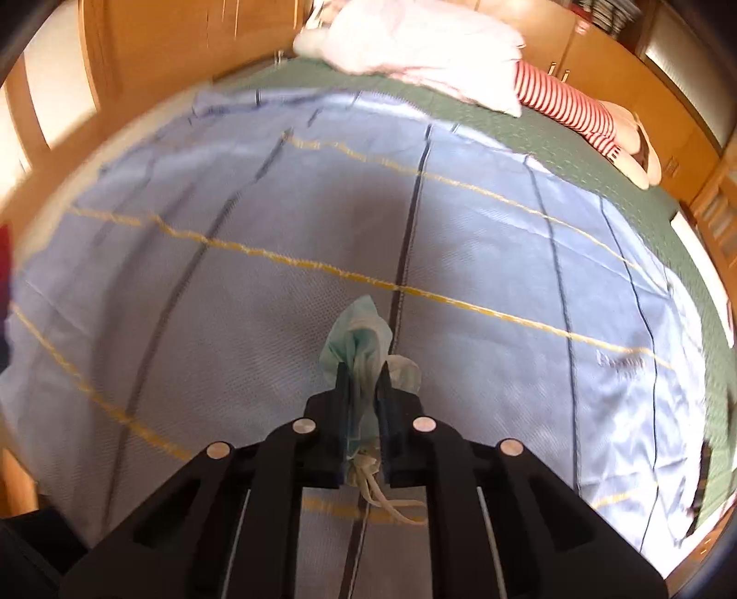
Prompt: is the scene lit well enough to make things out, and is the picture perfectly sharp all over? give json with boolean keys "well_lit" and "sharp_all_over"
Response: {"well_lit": true, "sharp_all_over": false}

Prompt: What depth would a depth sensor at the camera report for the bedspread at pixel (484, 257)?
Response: 22.8 cm.

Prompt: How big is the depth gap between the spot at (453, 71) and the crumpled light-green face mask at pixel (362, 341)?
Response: 31.9 cm.

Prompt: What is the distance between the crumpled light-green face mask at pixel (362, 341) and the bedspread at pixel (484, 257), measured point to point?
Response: 15.9 cm.

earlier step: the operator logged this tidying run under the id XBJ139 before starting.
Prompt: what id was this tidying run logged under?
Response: the run was logged under the id XBJ139.

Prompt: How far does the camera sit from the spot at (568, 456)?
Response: 14.5 cm.

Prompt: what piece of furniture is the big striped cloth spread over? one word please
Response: bed

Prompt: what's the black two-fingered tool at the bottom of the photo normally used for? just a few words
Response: gripping and picking things up

